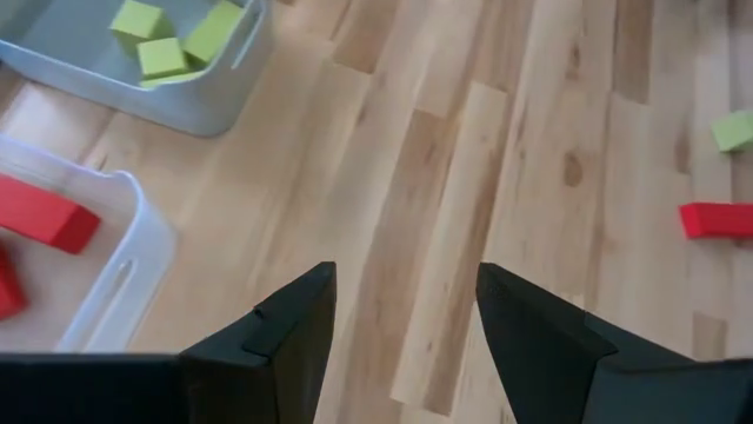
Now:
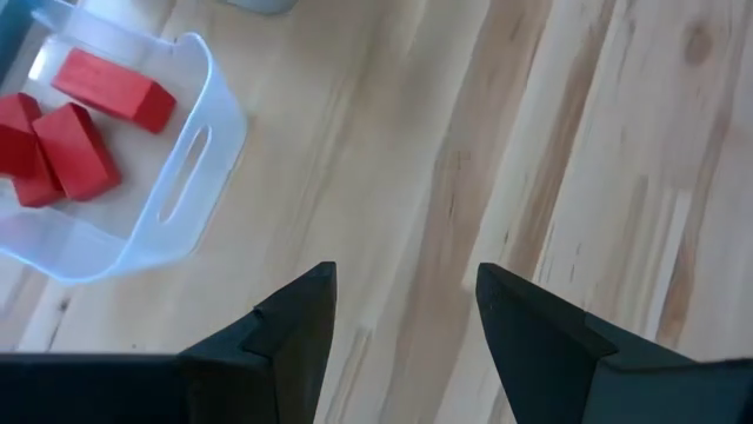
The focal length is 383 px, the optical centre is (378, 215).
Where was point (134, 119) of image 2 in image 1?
[52, 243]
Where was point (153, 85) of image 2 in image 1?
[76, 209]
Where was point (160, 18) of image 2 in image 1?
[90, 138]
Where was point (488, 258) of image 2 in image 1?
[414, 368]
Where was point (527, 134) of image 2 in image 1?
[444, 247]
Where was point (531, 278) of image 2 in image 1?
[454, 385]
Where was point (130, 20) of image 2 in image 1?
[56, 141]
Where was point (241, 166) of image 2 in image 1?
[167, 285]
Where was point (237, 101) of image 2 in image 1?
[166, 220]
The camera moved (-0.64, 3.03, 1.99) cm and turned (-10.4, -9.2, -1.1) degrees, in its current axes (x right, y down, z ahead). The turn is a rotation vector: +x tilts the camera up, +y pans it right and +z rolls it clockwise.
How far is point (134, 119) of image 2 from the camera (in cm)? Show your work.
Match in image 1: (52, 243)
Lens distortion: small
With the camera's turn undone = (52, 243) rotated by (10.4, 9.2, 1.1) degrees = (145, 169)
Shift in y = 169 − 119 = 50 px
Pixels from centre = 169 − 215 = -46 px
Depth = (focal length × move down − pixels from centre × move ahead) / shift = (383 × 3.03 − (-46) × 1.99) / 50 = (1160.49 − (-91.54)) / 50 = 1252.03 / 50 = 25.0 cm
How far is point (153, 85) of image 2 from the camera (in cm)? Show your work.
Match in image 1: (76, 209)
Lens distortion: small
With the camera's turn undone = (76, 209) rotated by (10.4, 9.2, 1.1) degrees = (161, 138)
Shift in y = 138 − 85 = 53 px
Pixels from centre = 138 − 215 = -77 px
Depth = (focal length × move down − pixels from centre × move ahead) / shift = (383 × 3.03 − (-77) × 1.99) / 53 = (1160.49 − (-153.23)) / 53 = 1313.72 / 53 = 24.8 cm
